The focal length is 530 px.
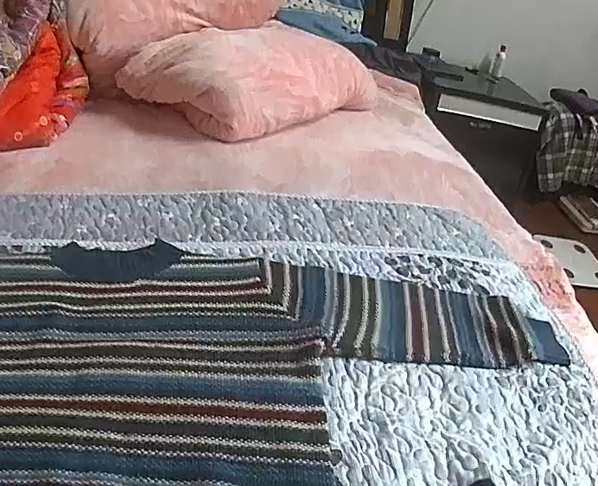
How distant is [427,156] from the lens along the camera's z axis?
1192mm

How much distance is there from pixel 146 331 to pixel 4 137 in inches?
25.25

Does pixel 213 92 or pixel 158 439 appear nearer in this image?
pixel 158 439

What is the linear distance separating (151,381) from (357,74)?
3.282 ft

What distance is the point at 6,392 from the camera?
0.478 meters

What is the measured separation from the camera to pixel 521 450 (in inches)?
20.90

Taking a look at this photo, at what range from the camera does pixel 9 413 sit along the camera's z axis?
45.5 centimetres

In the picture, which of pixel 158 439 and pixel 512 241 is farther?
pixel 512 241

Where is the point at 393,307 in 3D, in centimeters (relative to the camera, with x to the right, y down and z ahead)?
(12.6, 8.3, 69.7)

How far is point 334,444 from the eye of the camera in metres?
0.504

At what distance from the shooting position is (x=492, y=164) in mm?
1979

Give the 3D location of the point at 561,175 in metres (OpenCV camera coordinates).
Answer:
(1.128, -0.328, 2.093)

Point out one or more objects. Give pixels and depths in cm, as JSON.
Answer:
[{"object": "plaid garment", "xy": [583, 150], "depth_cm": 203.3}, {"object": "nightstand", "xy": [480, 99], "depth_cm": 181.3}]

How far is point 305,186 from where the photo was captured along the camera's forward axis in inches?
38.61

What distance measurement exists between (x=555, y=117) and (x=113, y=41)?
164.9 cm

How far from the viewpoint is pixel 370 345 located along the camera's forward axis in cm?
62.9

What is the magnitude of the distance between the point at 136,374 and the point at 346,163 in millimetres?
690

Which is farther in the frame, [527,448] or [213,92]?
[213,92]
